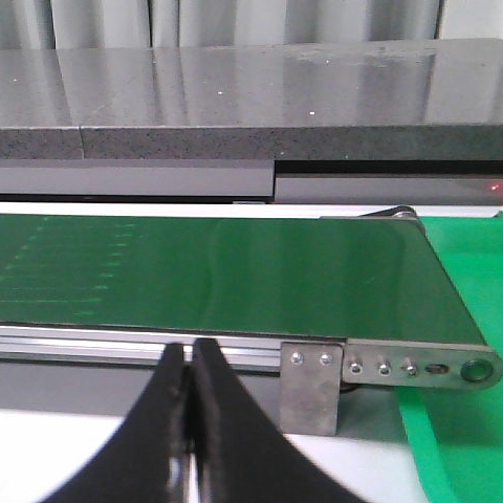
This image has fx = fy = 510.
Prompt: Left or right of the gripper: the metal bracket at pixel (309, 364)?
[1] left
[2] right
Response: 2

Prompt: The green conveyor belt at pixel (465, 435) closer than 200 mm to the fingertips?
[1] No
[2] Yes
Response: 1

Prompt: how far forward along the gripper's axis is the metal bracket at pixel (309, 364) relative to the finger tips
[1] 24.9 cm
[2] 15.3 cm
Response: 2

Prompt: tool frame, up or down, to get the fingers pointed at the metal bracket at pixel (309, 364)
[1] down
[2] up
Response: 1

